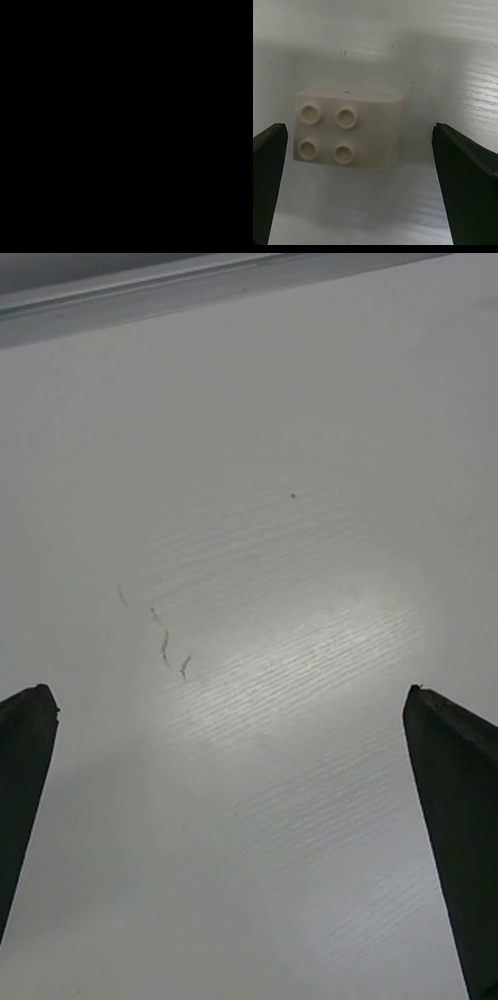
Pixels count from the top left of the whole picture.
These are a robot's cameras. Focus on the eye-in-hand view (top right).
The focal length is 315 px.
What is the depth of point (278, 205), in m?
0.166
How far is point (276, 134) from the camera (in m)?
0.130
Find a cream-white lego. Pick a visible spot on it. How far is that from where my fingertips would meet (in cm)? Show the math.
Where the fingertips would meet: at (358, 130), depth ≈ 14.9 cm
Cream-white lego: at (347, 127), depth ≈ 13.3 cm
Ahead = object depth - fingertip depth = 13.3 - 14.9 = -1.6 cm
Right of the fingertips ≈ -0.5 cm
Down from the fingertips ≈ -0.4 cm
Total distance = √(ahead² + right² + down²) = √((-1.6)² + (-0.5)² + (-0.4)²) = 1.7 cm
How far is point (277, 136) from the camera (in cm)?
13.0
